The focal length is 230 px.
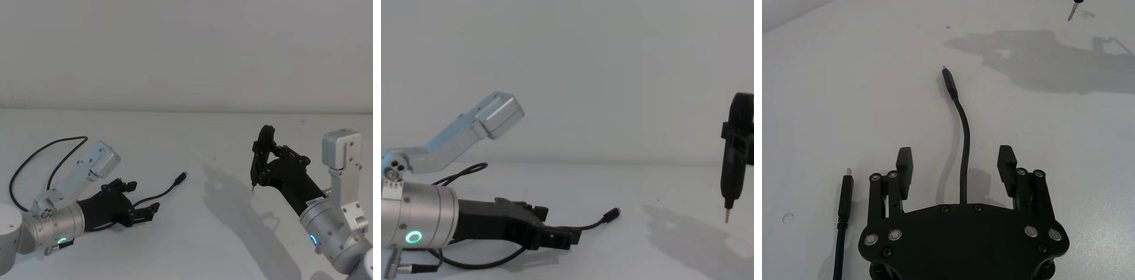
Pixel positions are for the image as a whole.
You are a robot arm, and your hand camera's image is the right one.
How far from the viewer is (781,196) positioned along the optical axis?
0.203m

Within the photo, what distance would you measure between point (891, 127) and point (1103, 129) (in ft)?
0.675

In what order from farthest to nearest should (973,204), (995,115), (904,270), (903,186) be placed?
(995,115), (903,186), (973,204), (904,270)

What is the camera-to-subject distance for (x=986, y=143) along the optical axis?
21.5 centimetres

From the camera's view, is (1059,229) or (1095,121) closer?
(1059,229)

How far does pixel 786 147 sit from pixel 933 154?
15.6cm

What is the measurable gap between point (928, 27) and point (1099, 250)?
12.42 inches

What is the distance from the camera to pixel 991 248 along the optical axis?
0.095 m

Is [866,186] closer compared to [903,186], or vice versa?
[903,186]

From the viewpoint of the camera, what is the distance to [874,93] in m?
0.262

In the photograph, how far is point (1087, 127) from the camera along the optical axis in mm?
215

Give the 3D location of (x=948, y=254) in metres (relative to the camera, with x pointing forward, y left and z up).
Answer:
(0.093, 0.000, -0.046)

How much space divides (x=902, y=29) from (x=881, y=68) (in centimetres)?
8.2

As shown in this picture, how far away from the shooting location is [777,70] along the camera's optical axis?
29.4 centimetres

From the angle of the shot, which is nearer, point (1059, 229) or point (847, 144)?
point (1059, 229)

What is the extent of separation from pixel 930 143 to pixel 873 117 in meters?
0.072

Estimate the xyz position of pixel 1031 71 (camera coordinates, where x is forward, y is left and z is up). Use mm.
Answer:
(260, -95, 80)

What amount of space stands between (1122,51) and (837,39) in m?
0.368

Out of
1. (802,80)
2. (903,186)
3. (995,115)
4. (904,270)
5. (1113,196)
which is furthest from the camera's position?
(802,80)

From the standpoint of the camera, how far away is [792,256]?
171 millimetres

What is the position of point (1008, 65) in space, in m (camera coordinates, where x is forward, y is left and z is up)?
(0.267, -0.071, 0.089)

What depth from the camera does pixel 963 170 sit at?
7.48 inches

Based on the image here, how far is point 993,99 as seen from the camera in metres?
0.242
